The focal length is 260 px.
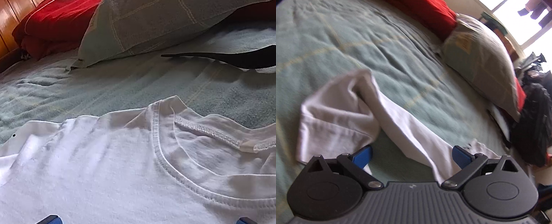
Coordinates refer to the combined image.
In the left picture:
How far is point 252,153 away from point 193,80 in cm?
16.2

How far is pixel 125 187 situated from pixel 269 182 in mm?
103

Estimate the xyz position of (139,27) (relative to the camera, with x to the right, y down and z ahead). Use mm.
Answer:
(2, -159, 482)

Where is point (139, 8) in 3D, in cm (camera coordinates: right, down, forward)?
(0.3, -19.9, 48.1)

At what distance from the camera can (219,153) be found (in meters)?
0.19

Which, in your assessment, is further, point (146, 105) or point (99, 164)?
point (146, 105)

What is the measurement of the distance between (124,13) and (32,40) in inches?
23.98

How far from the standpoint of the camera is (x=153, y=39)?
1.556ft

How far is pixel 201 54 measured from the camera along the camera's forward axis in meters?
0.37

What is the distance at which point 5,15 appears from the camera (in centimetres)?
119.0

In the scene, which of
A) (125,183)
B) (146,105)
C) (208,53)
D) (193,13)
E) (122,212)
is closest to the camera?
(122,212)

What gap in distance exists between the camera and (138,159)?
0.715 feet

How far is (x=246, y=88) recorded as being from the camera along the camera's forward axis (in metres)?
0.26

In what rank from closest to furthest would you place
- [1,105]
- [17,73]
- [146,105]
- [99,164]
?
[99,164], [146,105], [1,105], [17,73]

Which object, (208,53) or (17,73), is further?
(17,73)

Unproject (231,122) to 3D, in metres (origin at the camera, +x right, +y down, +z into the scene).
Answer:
(0.078, 0.007, 0.214)

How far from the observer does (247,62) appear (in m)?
0.30

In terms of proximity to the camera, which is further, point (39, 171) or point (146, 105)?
point (146, 105)

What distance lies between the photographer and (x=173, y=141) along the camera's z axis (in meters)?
0.22

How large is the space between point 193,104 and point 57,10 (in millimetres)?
842

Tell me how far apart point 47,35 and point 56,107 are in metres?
0.58

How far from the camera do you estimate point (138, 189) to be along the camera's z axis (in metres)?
0.18

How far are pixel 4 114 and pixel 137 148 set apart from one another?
406 millimetres
